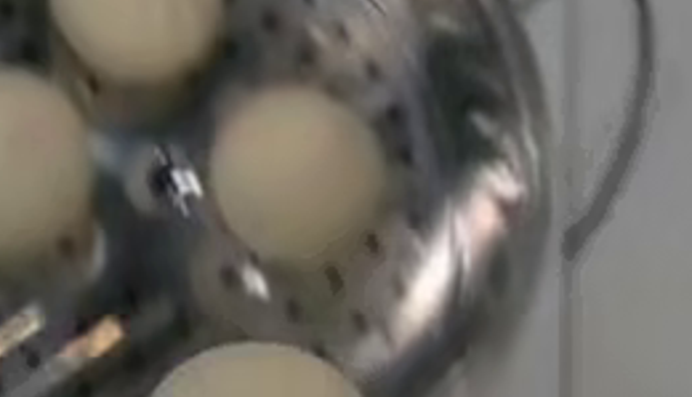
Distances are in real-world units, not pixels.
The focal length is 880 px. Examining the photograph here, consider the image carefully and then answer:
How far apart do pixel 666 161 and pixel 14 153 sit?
1.708 feet

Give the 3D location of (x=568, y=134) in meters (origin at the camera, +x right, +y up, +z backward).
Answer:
(0.153, 0.042, -0.658)

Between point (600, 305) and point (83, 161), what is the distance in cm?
42.0

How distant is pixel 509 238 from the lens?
36.6cm

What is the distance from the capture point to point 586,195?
645 mm

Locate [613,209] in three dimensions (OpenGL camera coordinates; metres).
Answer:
(0.186, -0.010, -0.659)

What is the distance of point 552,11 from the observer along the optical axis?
0.69m

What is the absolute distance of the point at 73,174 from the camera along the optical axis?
322mm

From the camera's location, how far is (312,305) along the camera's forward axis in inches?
14.90

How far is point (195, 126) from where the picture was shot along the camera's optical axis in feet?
1.29

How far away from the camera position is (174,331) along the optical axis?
360mm

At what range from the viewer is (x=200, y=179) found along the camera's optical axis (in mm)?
385

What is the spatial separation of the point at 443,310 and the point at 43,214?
0.17 m

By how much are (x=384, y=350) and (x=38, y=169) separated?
0.528ft

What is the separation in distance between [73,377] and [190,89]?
0.447 feet

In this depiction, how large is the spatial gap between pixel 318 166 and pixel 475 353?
0.10m

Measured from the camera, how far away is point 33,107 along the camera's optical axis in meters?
0.31

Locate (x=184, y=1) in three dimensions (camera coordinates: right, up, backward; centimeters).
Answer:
(-6.5, 7.7, -35.5)
